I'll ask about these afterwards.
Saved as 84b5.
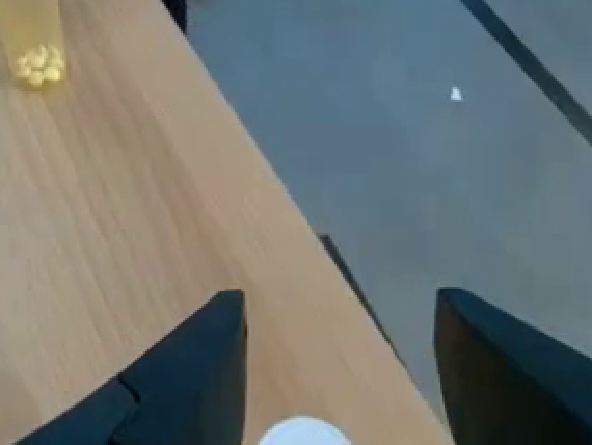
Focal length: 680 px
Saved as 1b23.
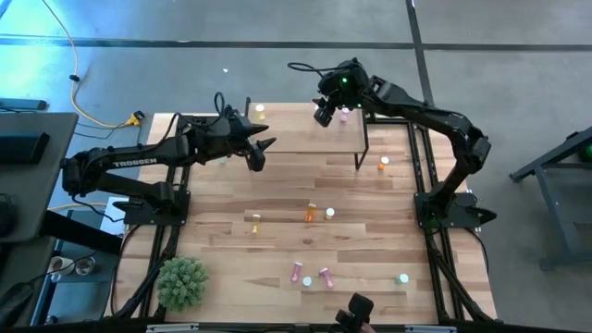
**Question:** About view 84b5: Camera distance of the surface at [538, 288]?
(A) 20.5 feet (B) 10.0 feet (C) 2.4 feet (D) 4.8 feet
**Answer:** D

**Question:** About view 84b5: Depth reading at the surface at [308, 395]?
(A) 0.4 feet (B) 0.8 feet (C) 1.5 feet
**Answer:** B

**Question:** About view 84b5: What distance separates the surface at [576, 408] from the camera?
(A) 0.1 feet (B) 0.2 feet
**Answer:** B

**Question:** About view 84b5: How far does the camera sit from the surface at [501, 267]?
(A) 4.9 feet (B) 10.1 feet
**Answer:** A

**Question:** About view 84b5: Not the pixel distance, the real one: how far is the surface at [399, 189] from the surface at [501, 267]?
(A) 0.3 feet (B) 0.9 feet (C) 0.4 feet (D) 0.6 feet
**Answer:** B

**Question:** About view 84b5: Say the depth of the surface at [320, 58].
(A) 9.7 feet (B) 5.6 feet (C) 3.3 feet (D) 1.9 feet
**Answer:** B

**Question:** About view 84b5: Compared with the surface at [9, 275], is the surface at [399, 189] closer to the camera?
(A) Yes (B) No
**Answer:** B

